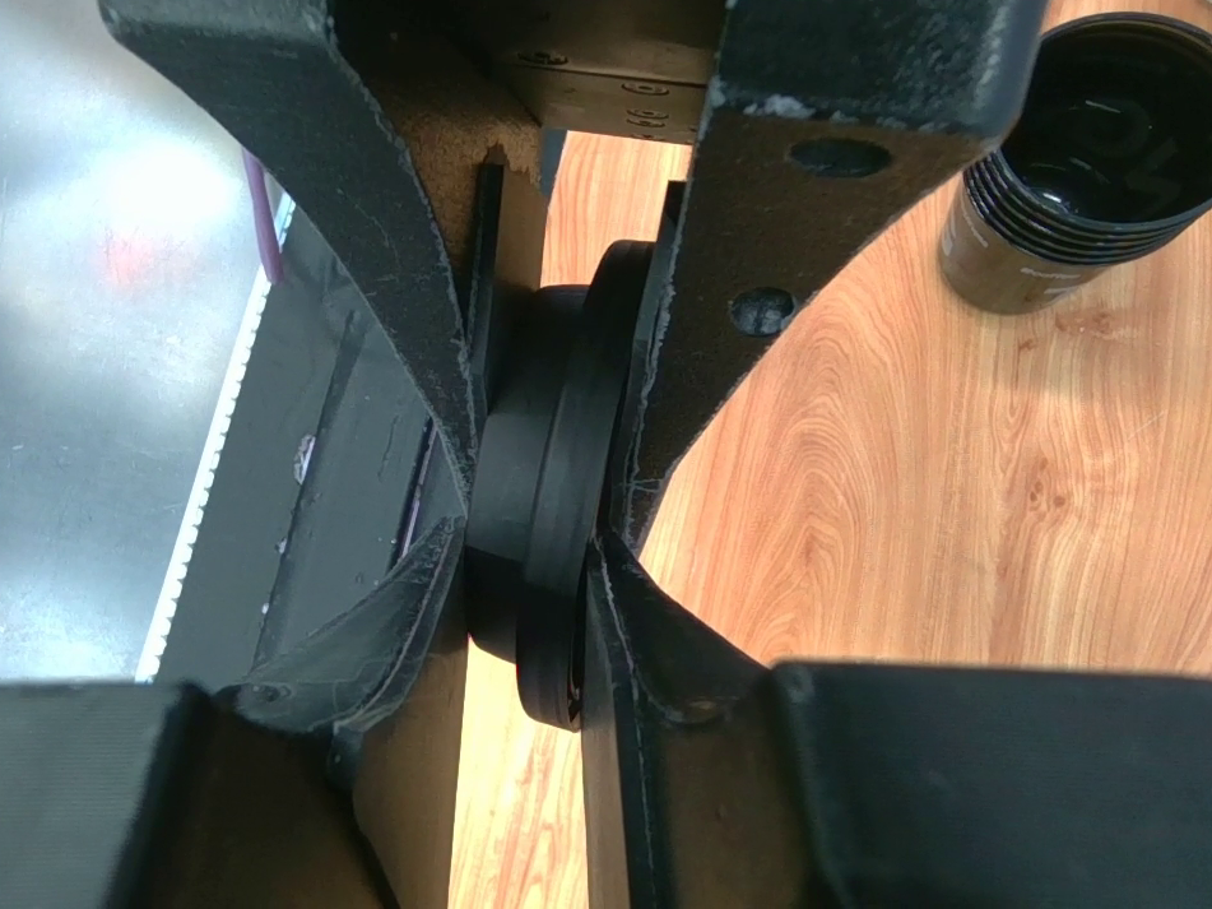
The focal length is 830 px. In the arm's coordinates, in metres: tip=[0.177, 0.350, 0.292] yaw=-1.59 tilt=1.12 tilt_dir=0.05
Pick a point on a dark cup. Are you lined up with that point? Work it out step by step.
Dark cup: pixel (1128, 148)
Going straight down, the gripper lands at: (517, 541)
Gap right in the picture ≈ 0.231 m
Gap up in the picture ≈ 0.184 m
Picture right, in the arm's axes = (cos(yaw), sin(yaw)) = (cos(-1.59), sin(-1.59)) = (-0.019, -1.000)
Picture up, in the arm's axes = (-sin(yaw), cos(yaw)) = (1.000, -0.019)
Move = gap right · picture right + gap up · picture up = 0.231 · (-0.019, -1.000) + 0.184 · (1.000, -0.019) = (0.180, -0.234) m
Goal = tip + move = (0.177, 0.350) + (0.180, -0.234) = (0.357, 0.116) m
Length of the move = √(0.180² + (-0.234)²) = 0.295 m
Lined up (within 0.02 m)? 0.295 ≥ 0.02, so no
